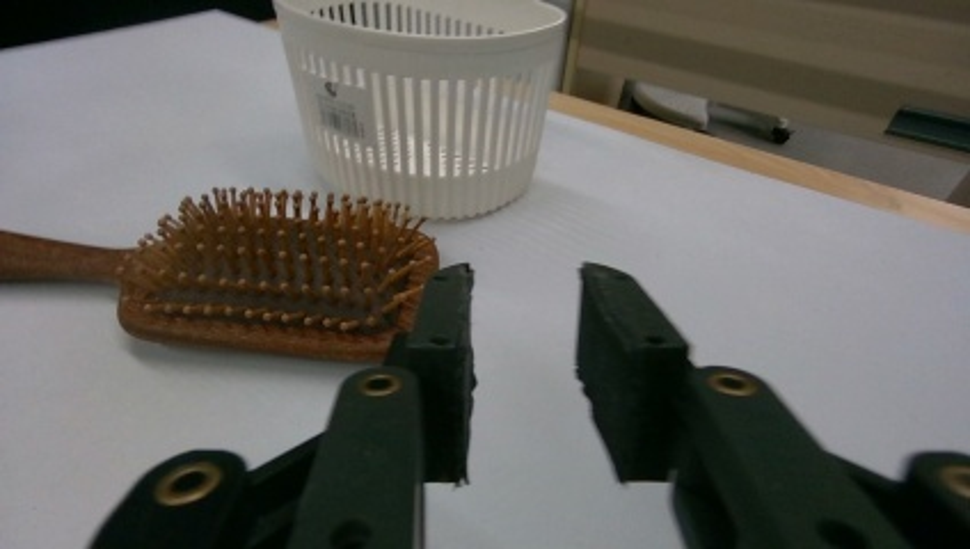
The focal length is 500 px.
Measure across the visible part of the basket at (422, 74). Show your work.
Real size ≈ 13.2 cm
Opposite edges: (300, 109), (545, 109)
Size in pixels = 545 − 300 = 245 px
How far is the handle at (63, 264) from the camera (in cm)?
21.6
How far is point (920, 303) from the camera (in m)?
0.250
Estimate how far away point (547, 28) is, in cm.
23.4
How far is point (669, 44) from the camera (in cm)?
127.1
